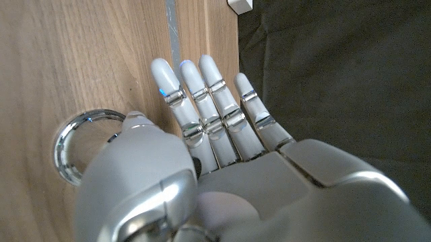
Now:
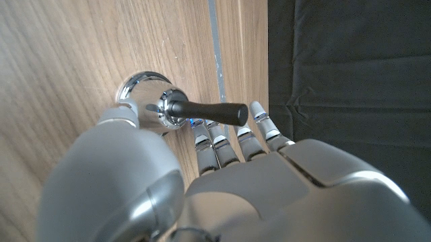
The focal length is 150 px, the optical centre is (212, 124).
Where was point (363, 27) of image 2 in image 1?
[317, 125]
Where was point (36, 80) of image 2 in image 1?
out of view
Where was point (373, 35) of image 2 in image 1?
[326, 133]
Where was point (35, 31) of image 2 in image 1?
out of view
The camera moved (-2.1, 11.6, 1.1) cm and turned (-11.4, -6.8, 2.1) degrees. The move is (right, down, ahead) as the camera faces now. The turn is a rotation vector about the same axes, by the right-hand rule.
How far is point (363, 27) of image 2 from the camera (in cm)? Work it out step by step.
In image 1: (317, 125)
Lens distortion: small, but non-square pixels can throw off triangulation
Depth by eye ≈ 33.0 cm
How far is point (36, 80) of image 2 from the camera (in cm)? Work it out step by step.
In image 1: out of view, so can't triangulate
Depth by eye ≈ 11.1 cm
